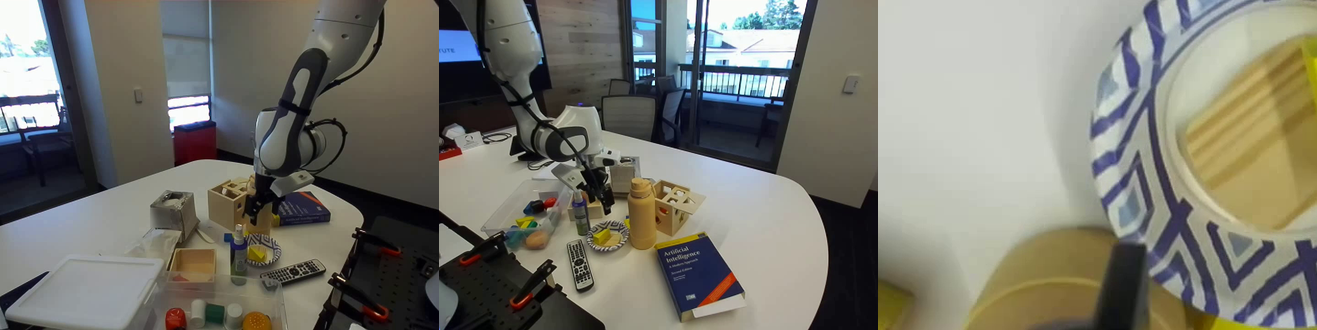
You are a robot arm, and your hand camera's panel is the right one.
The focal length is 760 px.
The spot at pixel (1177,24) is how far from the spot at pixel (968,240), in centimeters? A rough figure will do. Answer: 14
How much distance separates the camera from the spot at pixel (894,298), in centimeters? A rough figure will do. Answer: 35
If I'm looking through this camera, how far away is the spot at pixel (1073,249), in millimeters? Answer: 315
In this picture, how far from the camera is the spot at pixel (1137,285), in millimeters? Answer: 138
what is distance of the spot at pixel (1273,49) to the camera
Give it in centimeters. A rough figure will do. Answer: 30
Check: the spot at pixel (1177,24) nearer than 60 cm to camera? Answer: Yes.
